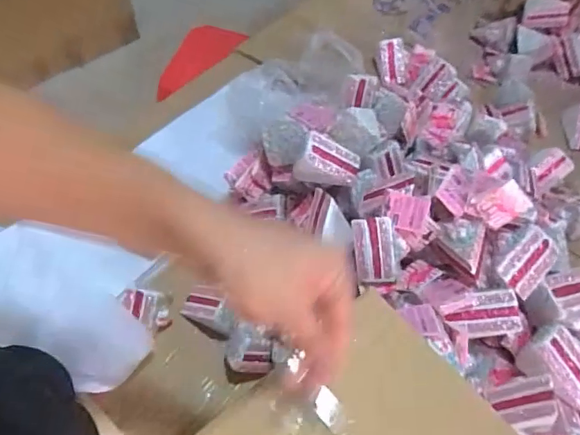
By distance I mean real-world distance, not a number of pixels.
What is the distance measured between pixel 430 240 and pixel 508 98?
17.84 inches

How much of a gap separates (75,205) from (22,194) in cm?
3.7

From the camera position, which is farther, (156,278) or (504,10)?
(504,10)

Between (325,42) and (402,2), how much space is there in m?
0.383

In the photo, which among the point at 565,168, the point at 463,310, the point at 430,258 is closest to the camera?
the point at 463,310

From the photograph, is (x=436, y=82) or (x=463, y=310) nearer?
(x=463, y=310)

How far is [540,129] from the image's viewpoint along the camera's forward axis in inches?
36.39

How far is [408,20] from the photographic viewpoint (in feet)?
3.583

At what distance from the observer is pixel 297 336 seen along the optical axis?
32.4cm

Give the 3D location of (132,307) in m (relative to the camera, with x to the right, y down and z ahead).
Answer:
(-0.221, 0.127, 0.684)

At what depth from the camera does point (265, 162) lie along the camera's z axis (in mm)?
741

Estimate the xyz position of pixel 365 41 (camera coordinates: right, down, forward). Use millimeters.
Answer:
(184, -429, 1158)

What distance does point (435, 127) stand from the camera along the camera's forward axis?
2.512 feet

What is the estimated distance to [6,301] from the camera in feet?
2.228

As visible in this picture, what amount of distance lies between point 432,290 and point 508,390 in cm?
13.8

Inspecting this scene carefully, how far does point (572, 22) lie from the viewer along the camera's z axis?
0.972 metres

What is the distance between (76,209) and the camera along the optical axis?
0.347 metres

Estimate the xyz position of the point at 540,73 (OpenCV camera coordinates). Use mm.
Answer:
(523, -300, 993)

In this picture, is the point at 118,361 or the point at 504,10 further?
the point at 504,10

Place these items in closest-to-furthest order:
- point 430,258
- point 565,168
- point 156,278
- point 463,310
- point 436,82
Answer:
point 463,310
point 430,258
point 156,278
point 565,168
point 436,82

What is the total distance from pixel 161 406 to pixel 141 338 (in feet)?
0.325

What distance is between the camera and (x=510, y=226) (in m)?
0.609

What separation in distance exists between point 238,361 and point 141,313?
0.520ft
